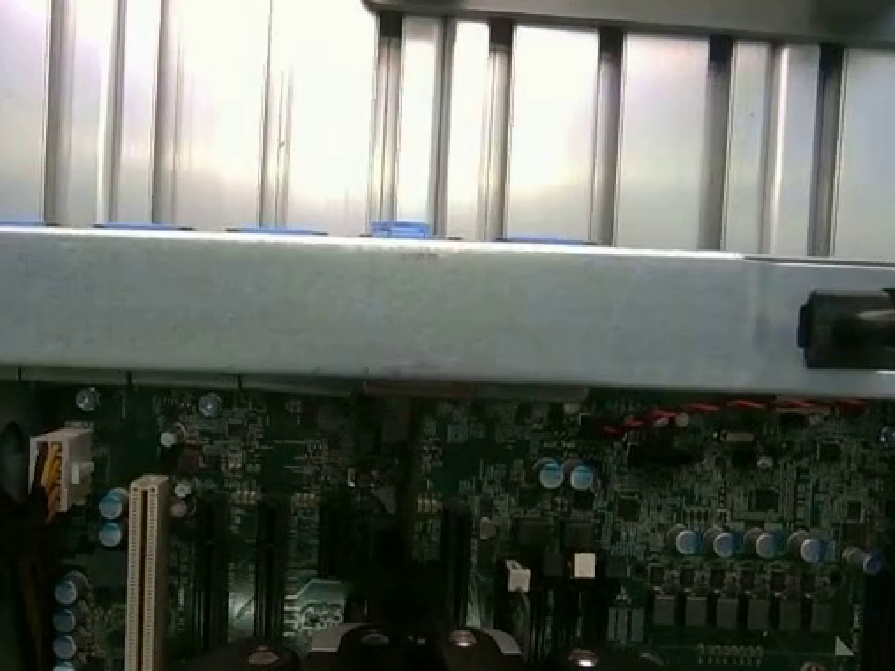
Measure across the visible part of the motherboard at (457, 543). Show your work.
Actual size ≈ 27.8 cm
Edge pixels: (60, 543), (881, 545)
Apparent size = √((881 − 60)² + (545 − 543)²) = 821 px
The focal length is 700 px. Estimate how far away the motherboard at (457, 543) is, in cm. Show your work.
Depth = focal length × actual size ÷ apparent size = 700 × 27.8 ÷ 821 = 23.7 cm
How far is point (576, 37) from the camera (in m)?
0.247
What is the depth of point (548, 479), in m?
0.226
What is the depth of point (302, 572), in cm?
23.5
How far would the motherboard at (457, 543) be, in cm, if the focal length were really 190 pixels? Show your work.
Depth = focal length × actual size ÷ apparent size = 190 × 27.8 ÷ 821 = 6.4 cm
